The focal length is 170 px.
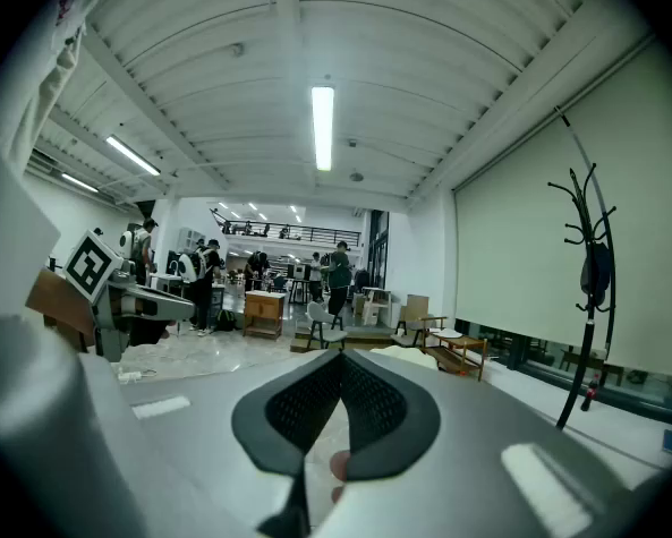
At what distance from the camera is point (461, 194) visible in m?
1.923

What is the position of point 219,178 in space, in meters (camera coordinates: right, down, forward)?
(-2.277, -1.719, 2.724)

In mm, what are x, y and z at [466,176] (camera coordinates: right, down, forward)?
(1713, -1206, 1740)

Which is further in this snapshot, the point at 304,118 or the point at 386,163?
the point at 386,163

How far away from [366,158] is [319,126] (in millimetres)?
1081

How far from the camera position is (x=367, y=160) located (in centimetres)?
223.1

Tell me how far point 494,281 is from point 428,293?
1017 millimetres

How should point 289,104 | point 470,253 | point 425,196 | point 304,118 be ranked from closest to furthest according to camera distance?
1. point 289,104
2. point 304,118
3. point 470,253
4. point 425,196

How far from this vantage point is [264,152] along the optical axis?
2.165 metres

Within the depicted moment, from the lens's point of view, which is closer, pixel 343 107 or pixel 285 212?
pixel 343 107

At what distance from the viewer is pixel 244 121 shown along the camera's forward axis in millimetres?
1568

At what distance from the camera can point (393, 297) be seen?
12.248 ft

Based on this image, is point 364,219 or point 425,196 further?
point 364,219

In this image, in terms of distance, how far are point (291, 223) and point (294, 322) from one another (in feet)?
9.336

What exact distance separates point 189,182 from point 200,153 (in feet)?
4.155

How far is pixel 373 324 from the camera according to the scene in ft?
11.144

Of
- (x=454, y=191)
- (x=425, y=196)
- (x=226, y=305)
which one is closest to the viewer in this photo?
(x=454, y=191)

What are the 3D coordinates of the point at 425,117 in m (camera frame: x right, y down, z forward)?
(0.953, -1.616, 1.316)

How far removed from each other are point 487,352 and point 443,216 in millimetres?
1814

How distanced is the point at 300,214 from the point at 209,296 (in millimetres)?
3244

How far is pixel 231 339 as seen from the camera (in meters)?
2.400

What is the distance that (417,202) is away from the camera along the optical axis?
9.348 ft

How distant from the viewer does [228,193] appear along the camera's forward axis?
3.020 meters
